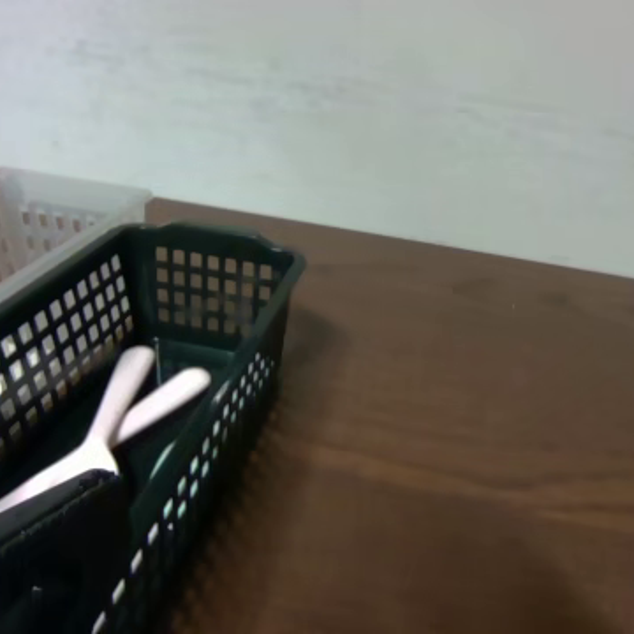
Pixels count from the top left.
How far in front of the end effector tip, along its axis, is the black basket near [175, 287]?
11.3 in from the fingertips.
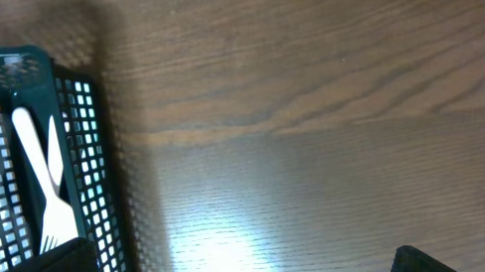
How far in front of the end effector tip, along its axis, is the white fork handle near [22, 120]?
9.7 in from the fingertips.
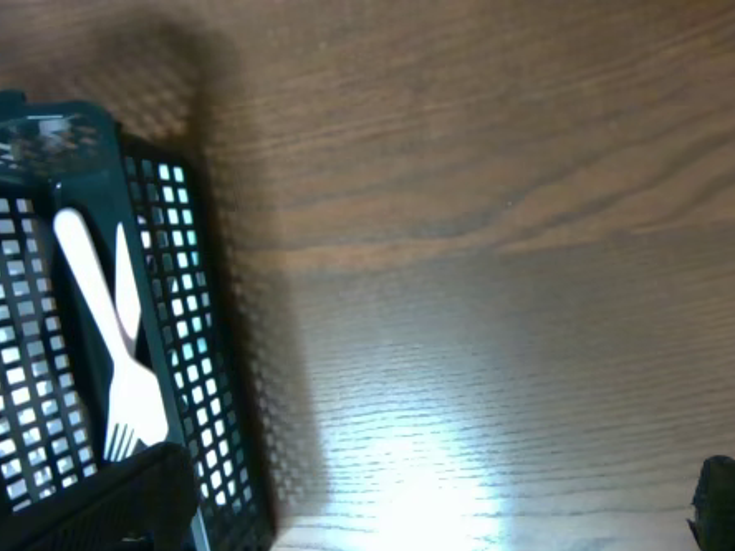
How far in front of the end effector tip, along its axis, is the white fork handle near [72, 230]?
9.8 in from the fingertips.
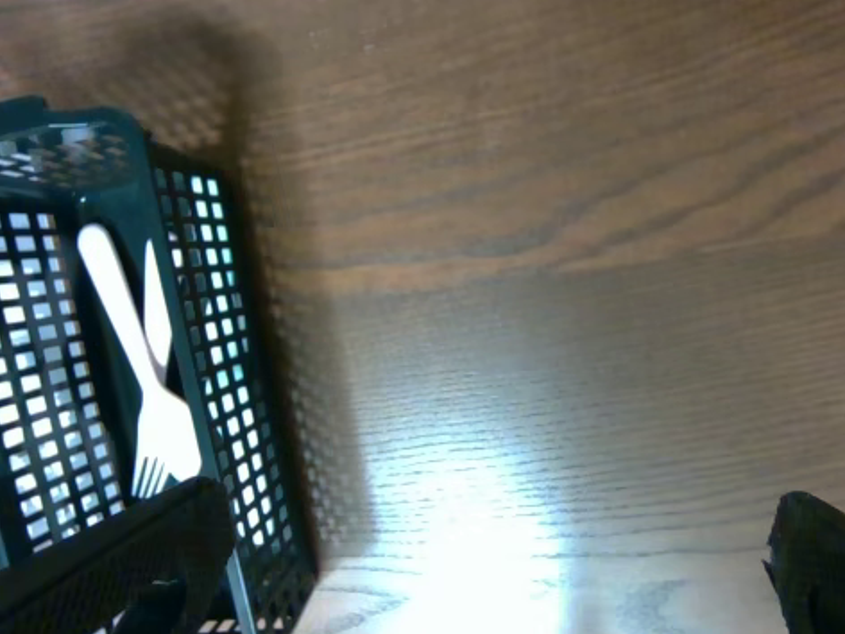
How far in front of the end effector tip, along its axis, is the black basket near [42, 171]?
8.7 in from the fingertips.
